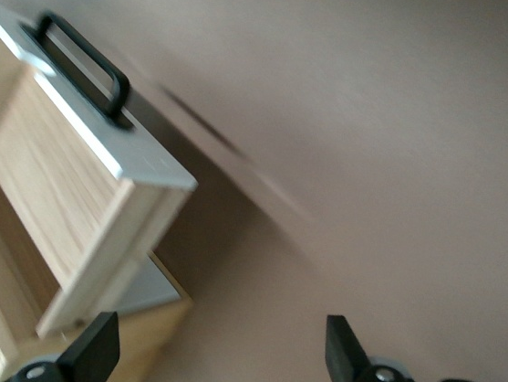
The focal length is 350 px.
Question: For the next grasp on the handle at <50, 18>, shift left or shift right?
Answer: left

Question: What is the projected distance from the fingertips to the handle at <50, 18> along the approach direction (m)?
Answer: 0.207 meters

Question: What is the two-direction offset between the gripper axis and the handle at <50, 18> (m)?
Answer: left 0.182 meters, up 0.209 meters

